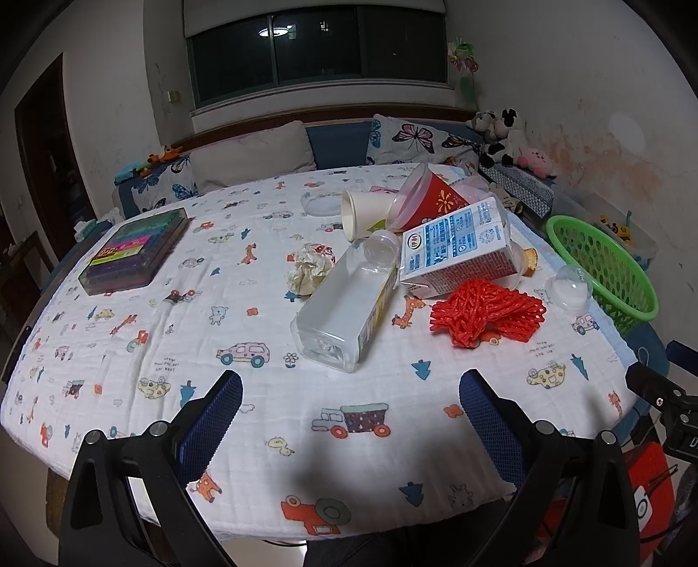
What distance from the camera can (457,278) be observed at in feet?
0.75

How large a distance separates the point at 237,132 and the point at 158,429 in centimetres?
174.3

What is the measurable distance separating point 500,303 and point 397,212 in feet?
0.60

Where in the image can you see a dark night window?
(319, 48)

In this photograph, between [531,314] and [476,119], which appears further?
[476,119]

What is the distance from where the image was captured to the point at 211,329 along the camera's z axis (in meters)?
0.26

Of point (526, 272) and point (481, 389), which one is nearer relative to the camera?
point (481, 389)

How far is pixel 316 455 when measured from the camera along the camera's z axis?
16.4cm

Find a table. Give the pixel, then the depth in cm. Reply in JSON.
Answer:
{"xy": [131, 340], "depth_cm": 24.7}

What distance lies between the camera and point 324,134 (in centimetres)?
117.5

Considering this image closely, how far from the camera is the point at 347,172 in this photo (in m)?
0.59

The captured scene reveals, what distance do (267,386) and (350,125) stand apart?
1.35 metres

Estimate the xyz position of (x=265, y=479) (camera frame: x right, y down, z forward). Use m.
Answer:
(-0.058, 0.128, 0.150)

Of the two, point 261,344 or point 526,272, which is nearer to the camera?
point 261,344

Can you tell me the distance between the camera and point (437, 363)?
0.697ft

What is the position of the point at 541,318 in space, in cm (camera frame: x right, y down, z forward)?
(18.4, 2.0, 20.8)

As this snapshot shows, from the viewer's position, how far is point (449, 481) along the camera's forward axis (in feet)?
0.46

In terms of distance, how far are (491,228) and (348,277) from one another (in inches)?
5.37

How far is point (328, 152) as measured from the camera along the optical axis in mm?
1217

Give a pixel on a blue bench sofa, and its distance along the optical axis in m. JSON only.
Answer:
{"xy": [340, 142], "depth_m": 1.196}
